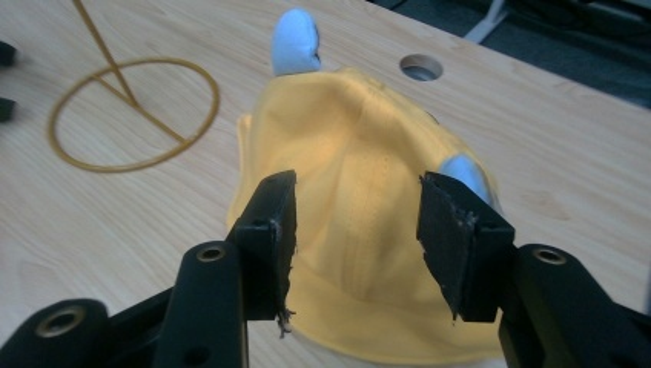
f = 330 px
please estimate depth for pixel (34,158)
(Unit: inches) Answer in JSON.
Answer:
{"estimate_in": 11.6}
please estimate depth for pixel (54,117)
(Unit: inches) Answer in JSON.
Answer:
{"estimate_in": 12.8}
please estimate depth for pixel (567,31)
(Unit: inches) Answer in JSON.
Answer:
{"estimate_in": 59.8}
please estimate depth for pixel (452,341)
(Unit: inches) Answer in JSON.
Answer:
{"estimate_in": 8.1}
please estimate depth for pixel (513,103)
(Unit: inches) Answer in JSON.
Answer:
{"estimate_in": 13.9}
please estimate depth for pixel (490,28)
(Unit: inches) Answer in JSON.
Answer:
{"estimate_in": 57.5}
